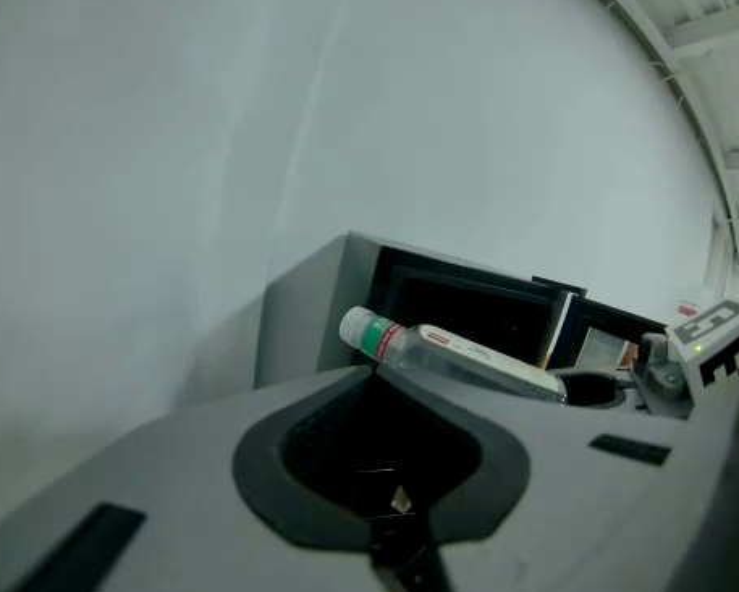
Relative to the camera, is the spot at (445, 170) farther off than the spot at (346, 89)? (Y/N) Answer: Y.
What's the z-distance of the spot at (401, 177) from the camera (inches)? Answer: 23.6 in or so.
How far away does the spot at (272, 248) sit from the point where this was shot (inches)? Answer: It's 21.4 in away.
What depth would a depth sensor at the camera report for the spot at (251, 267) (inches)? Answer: Its depth is about 21.5 in.
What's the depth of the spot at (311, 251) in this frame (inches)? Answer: About 24.7 in.
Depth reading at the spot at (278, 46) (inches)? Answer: 14.8 in.
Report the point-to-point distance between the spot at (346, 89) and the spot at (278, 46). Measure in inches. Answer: About 8.2 in apart.
